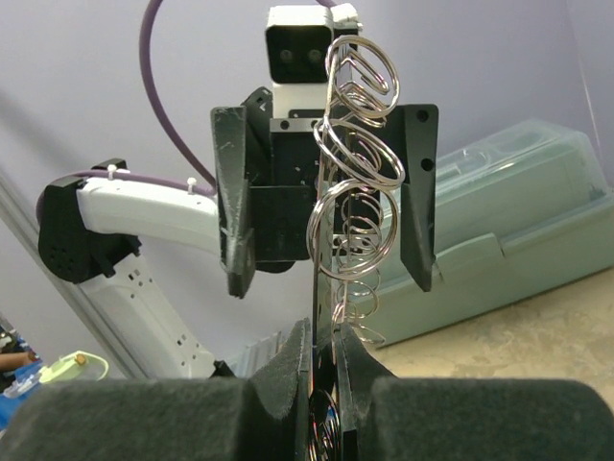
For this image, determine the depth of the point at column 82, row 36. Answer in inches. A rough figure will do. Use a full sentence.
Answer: From the lens, the point at column 82, row 36 is about 29 in away.
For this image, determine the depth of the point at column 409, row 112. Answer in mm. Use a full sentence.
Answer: The point at column 409, row 112 has a depth from the camera of 253 mm.
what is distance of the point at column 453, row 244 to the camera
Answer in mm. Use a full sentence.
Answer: Relative to the camera, the point at column 453, row 244 sits at a depth of 591 mm.
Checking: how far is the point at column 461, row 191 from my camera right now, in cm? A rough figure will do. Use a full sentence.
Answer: The camera sees the point at column 461, row 191 at a depth of 57 cm.
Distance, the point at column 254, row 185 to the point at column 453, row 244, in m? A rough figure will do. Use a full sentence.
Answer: The straight-line distance between the point at column 254, row 185 and the point at column 453, row 244 is 0.41 m.
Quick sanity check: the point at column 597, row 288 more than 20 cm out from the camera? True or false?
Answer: True.
